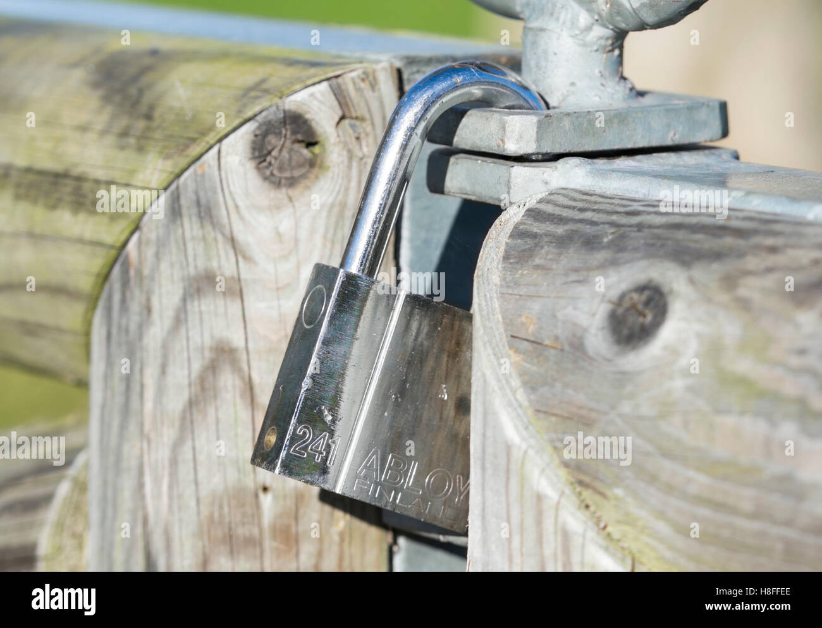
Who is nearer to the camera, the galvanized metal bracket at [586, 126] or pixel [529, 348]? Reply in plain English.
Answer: Pixel [529, 348] sits closer.
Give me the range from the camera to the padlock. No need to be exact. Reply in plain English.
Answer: 31 cm from the camera.
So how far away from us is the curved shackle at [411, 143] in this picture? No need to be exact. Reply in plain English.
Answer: 32 cm or so.
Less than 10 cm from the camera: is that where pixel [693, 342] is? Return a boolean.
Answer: False
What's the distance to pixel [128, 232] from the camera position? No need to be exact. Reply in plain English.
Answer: That's 37 cm.
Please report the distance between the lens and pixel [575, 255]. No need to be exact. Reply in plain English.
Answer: The depth is 28 cm.
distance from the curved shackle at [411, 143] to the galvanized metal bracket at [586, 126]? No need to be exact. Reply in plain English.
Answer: Roughly 4 cm in a straight line.
